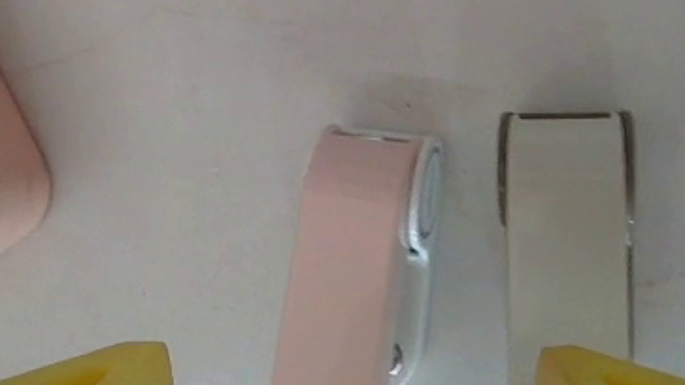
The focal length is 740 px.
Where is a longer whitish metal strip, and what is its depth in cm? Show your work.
Pixel: (565, 248)
Edges: (508, 267), (631, 267)
Size in the image = 631 - 508 = 123 px
Actual size ≈ 2.2 cm
Distance = focal length × actual size / size in the image = 740 × 2.2 / 123 = 13.2 cm
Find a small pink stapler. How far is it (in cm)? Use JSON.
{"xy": [359, 287], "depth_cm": 14.9}
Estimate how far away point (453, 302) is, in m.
0.180
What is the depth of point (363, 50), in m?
0.186
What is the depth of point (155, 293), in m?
0.206
